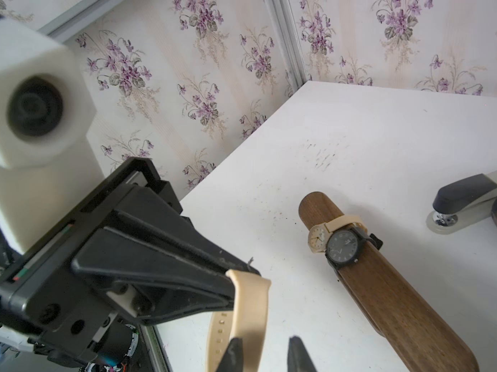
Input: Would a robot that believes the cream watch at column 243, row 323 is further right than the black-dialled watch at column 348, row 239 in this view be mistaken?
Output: yes
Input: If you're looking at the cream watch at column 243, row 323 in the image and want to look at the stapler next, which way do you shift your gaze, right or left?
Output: right
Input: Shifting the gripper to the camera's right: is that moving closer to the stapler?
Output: yes
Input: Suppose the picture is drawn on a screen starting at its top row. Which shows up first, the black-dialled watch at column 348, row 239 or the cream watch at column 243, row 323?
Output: the black-dialled watch
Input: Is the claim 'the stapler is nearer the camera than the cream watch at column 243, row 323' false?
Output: yes
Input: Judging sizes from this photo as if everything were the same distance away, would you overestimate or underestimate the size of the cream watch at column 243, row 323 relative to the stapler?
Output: overestimate
